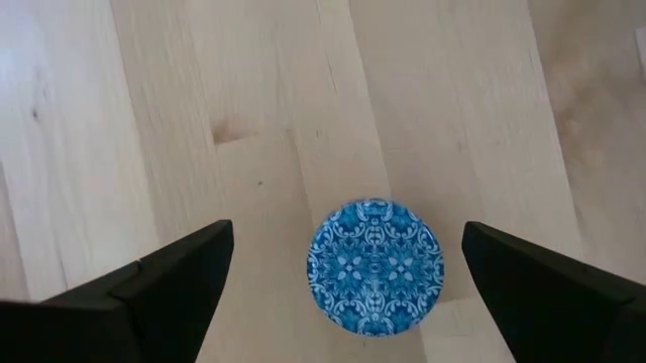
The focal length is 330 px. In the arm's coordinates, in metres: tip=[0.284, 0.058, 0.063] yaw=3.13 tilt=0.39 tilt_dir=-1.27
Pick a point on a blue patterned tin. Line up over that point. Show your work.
Blue patterned tin: at (375, 264)
Going straight down, the gripper lands at: (356, 224)
Gap right in the picture ≈ 0.008 m
Gap up in the picture ≈ -0.018 m
Picture right, in the arm's axes = (cos(yaw), sin(yaw)) = (cos(3.13), sin(3.13)) = (-1.000, 0.012)
Picture up, in the arm's axes = (-sin(yaw), cos(yaw)) = (-0.012, -1.000)
Move = gap right × picture right + gap up × picture up = 0.008 × (-1.000, 0.012) + (-0.018) × (-0.012, -1.000) = (-0.008, 0.018) m
New position = tip + move = (0.284, 0.058) + (-0.008, 0.018) = (0.276, 0.076) m
Length of the move = √((-0.008)² + 0.018²) = 0.01970 m
Lined up already (within 0.02 m)? 0.01970 < 0.02, so yes
